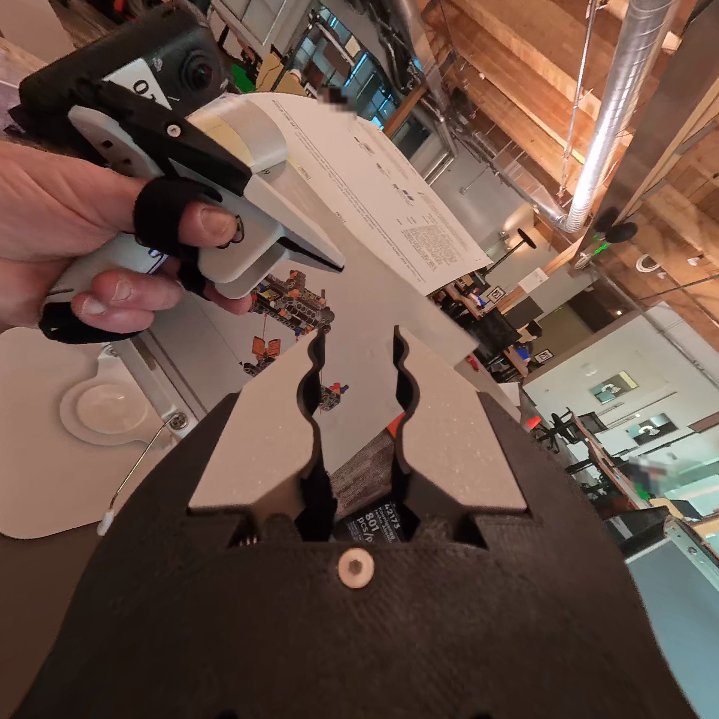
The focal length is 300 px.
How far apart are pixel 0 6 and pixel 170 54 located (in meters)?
1.062

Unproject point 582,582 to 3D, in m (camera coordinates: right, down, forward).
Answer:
(0.038, 0.038, 0.051)

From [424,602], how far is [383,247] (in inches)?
11.52

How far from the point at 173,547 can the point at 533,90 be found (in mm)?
6632

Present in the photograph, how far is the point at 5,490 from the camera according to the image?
0.250 meters

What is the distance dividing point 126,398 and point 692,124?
4.361 meters

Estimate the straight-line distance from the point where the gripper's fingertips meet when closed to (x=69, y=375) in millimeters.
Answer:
367

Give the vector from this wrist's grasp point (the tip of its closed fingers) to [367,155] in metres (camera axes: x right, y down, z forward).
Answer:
(0.009, -0.231, 0.211)

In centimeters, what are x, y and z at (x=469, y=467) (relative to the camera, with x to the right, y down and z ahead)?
(2.6, 2.5, 7.1)

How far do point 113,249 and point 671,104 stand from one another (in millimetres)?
3251

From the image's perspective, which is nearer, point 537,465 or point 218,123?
point 537,465

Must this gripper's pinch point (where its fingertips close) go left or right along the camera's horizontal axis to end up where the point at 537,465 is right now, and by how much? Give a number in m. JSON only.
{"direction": "right", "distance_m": 0.042}

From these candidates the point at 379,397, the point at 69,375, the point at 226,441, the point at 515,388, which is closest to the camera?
the point at 226,441

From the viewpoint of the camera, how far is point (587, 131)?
4.194 m

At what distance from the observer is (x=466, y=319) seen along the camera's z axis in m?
3.968

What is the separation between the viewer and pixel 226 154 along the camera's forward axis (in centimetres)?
15.1

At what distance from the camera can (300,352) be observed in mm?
112

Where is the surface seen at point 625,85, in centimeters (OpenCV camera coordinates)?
(201.6, -207.0, 228.3)

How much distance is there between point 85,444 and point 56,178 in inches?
11.13

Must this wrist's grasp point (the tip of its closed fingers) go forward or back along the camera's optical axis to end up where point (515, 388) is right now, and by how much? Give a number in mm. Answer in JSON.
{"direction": "forward", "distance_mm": 3419}

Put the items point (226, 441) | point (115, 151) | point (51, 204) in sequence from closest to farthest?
1. point (226, 441)
2. point (51, 204)
3. point (115, 151)

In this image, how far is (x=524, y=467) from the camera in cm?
7.1

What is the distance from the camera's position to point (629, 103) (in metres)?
2.450

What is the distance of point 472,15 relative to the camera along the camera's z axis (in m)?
4.564

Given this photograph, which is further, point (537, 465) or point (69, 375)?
point (69, 375)

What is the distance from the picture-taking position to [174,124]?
0.144 metres
